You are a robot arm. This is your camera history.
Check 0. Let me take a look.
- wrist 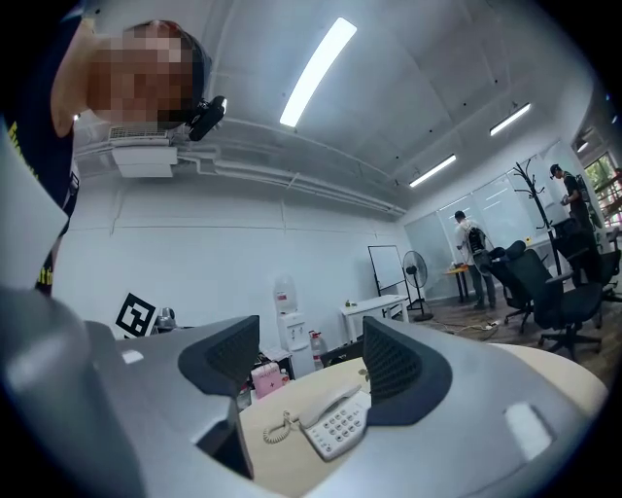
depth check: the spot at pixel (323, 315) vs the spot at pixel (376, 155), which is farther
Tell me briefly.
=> That's the spot at pixel (376, 155).
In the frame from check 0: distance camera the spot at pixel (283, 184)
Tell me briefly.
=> Depth: 2.17 m.
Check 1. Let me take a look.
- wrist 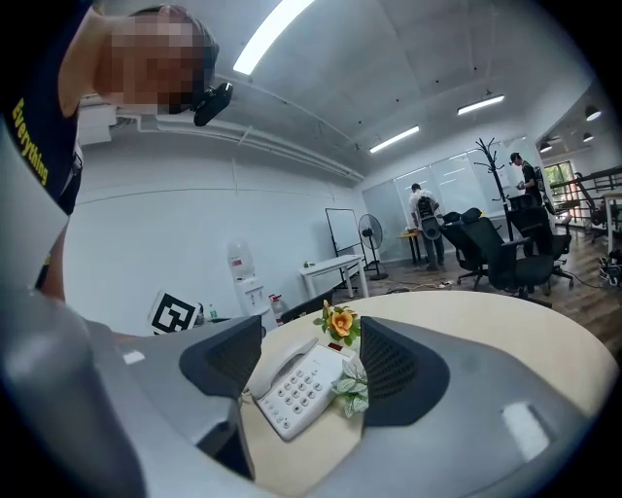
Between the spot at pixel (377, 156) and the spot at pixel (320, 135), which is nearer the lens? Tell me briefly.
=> Looks like the spot at pixel (320, 135).
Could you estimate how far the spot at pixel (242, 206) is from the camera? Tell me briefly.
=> It's roughly 1.99 m from the lens.
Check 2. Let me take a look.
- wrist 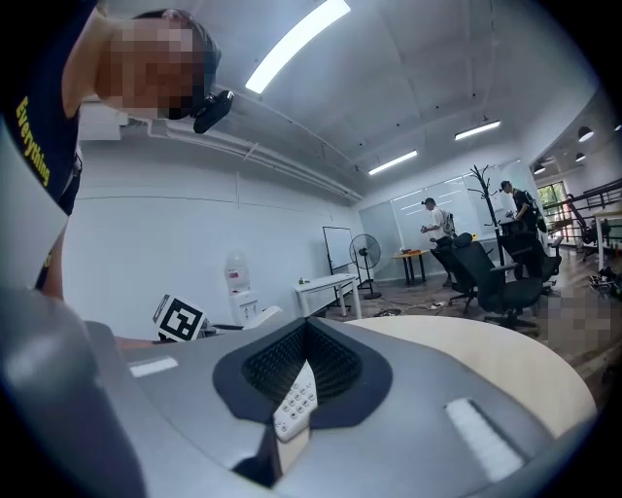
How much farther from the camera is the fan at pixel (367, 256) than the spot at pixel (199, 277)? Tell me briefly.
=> That's about 1.66 m.
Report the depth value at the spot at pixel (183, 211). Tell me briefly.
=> Roughly 1.47 m.
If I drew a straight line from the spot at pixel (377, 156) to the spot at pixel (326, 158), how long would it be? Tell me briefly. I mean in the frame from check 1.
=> I get 2.29 m.
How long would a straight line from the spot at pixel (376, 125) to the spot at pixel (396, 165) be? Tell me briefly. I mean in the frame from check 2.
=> They're about 1.57 m apart.
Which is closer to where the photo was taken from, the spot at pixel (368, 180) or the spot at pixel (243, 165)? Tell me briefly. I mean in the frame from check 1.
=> It looks like the spot at pixel (243, 165) is nearer.
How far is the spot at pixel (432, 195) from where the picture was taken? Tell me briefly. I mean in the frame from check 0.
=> It's 3.36 m away.
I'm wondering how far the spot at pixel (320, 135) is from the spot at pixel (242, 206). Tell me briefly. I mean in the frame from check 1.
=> Close to 2.42 m.
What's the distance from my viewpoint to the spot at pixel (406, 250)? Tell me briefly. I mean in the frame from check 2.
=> 3.51 m from the camera.
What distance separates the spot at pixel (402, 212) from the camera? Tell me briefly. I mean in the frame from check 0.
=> Looks like 3.96 m.
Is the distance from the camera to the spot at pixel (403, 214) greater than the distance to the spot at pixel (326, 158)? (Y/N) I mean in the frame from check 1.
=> Y
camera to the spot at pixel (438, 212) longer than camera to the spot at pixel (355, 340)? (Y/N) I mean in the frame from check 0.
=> Y
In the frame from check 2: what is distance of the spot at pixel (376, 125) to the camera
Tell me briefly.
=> That's 2.67 m.
